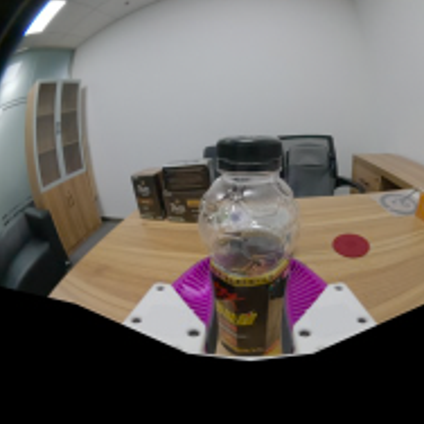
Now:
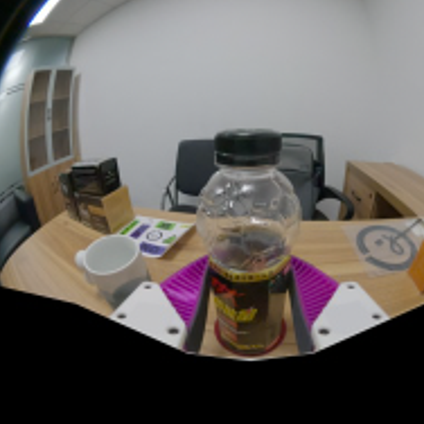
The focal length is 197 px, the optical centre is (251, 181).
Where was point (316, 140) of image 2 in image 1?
[327, 139]
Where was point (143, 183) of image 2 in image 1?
hidden
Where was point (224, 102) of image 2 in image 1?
[242, 110]
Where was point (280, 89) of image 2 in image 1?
[291, 96]
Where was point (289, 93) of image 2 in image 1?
[299, 99]
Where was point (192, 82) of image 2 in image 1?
[210, 92]
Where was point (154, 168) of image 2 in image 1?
hidden
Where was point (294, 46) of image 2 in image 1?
[299, 57]
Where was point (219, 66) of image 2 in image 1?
[235, 77]
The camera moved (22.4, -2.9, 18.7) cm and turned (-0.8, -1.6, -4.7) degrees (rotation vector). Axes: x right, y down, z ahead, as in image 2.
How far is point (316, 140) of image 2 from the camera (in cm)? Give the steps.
Match in image 1: (327, 139)
Lens distortion: too large to triangulate
Depth by eye ≈ 114.1 cm
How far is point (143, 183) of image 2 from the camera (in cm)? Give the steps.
Match in image 1: hidden, so can't triangulate
Depth by eye ≈ 169.0 cm
